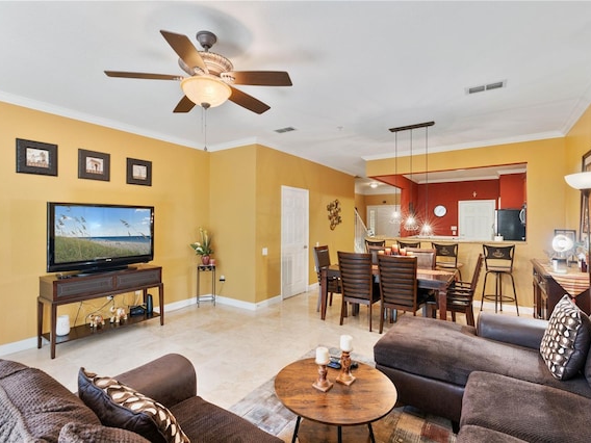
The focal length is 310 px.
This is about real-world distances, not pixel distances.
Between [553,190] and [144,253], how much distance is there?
6.05 m

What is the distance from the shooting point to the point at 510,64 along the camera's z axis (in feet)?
8.99

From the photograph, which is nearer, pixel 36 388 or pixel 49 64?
pixel 36 388

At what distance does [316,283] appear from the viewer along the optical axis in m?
6.79

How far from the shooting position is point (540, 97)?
3416 millimetres

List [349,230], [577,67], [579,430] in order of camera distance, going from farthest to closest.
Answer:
[349,230]
[577,67]
[579,430]

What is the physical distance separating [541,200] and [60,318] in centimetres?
671

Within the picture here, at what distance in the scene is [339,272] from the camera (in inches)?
170

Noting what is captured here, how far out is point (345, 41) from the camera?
2351 mm

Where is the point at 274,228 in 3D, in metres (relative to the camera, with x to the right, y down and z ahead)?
(-0.39, 0.12, 5.43)

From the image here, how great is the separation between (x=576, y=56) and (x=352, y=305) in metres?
3.84

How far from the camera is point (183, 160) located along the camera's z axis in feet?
16.7

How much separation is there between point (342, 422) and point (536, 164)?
202 inches

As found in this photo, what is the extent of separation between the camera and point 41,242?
349 centimetres

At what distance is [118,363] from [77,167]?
2440mm

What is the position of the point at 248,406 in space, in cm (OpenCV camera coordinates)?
(-37, 142, 235)

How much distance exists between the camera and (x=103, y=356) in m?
3.20

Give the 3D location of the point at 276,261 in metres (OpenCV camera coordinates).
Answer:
(-0.35, 0.72, 5.49)

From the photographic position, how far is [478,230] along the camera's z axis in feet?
30.2

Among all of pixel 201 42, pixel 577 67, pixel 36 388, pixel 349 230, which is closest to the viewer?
pixel 36 388

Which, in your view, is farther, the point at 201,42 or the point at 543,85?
the point at 543,85

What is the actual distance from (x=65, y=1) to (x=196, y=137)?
3.05 metres

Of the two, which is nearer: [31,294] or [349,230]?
[31,294]
